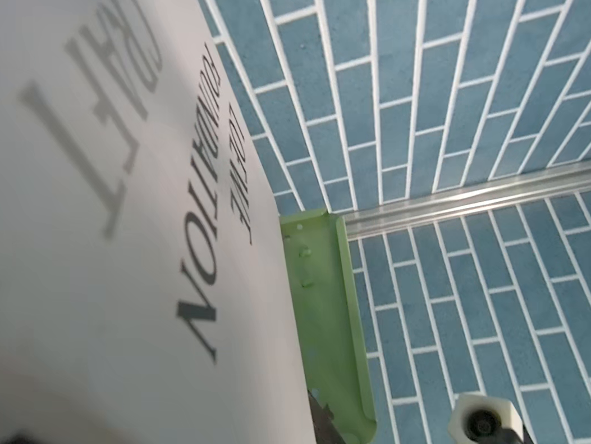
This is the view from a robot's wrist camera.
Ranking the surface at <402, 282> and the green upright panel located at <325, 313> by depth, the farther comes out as the surface at <402, 282>.
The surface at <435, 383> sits 52.2 centimeters from the camera.
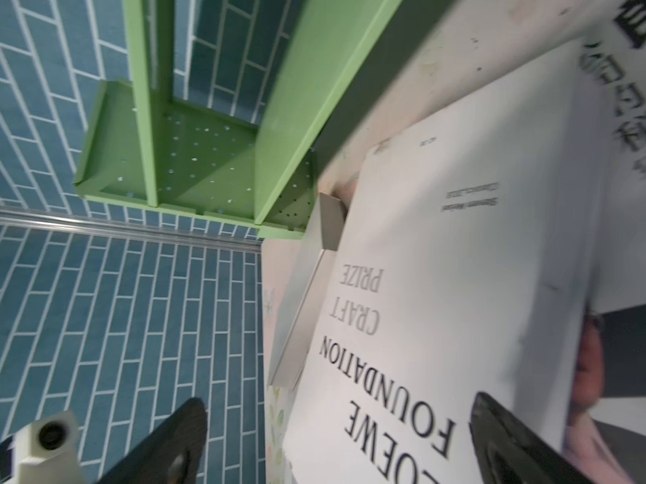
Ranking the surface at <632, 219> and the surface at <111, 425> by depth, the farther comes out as the surface at <111, 425>.
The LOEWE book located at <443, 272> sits 14.6 centimeters from the camera.
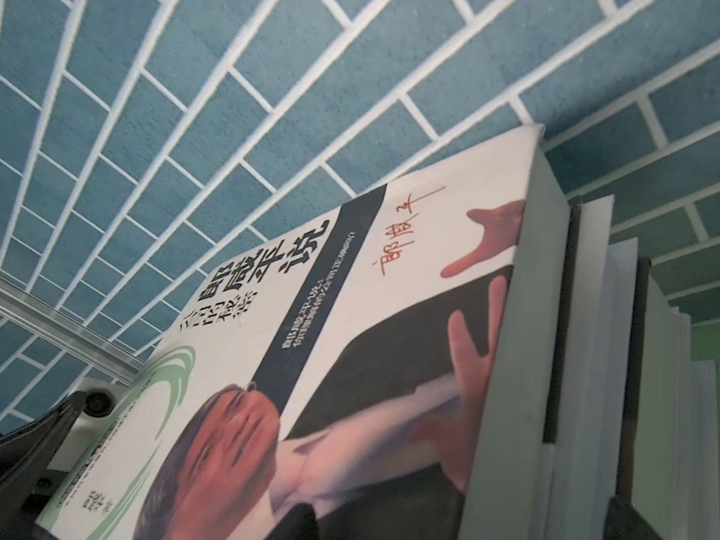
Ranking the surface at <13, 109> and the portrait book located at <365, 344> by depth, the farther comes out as the surface at <13, 109>.
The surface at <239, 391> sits 17.6 centimeters from the camera.
